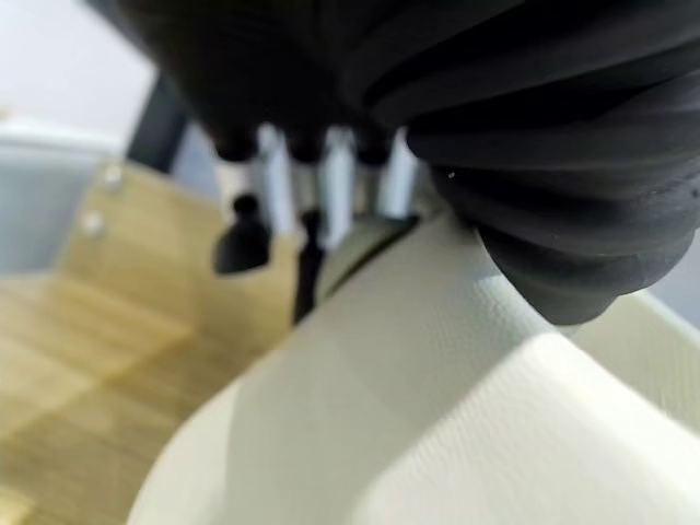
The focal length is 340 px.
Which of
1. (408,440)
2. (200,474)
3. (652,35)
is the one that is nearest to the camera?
(652,35)

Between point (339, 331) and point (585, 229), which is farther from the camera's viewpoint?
point (339, 331)

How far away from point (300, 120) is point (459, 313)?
2.59 inches

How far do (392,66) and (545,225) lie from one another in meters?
0.04

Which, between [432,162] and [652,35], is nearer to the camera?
[652,35]

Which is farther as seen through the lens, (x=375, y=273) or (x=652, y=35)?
(x=375, y=273)

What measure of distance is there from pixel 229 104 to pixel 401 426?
87mm

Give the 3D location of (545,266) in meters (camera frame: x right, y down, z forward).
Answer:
(0.043, -0.004, 0.079)

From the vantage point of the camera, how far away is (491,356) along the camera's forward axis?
70 millimetres

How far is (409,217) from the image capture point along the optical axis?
0.397ft

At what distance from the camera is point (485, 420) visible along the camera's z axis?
2.59 inches

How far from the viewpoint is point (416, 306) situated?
0.273ft

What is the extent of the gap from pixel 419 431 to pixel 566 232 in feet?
0.16

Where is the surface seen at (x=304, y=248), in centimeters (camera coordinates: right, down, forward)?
(-2.3, -1.4, 14.7)

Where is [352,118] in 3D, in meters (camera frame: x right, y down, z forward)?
(-0.001, -0.045, 0.094)

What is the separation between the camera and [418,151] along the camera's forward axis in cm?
7.4

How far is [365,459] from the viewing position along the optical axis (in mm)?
70

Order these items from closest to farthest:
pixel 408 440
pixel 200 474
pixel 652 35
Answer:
1. pixel 652 35
2. pixel 408 440
3. pixel 200 474

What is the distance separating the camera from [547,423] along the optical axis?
0.200ft

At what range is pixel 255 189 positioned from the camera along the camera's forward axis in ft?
0.42

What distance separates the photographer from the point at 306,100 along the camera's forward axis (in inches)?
3.41
